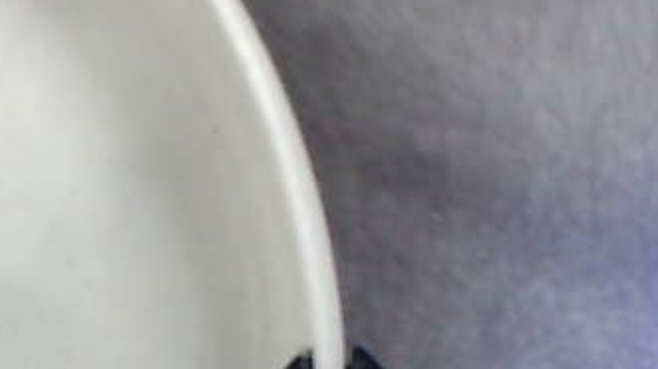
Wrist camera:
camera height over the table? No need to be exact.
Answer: 175 millimetres
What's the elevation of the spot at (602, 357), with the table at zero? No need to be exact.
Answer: 0 millimetres
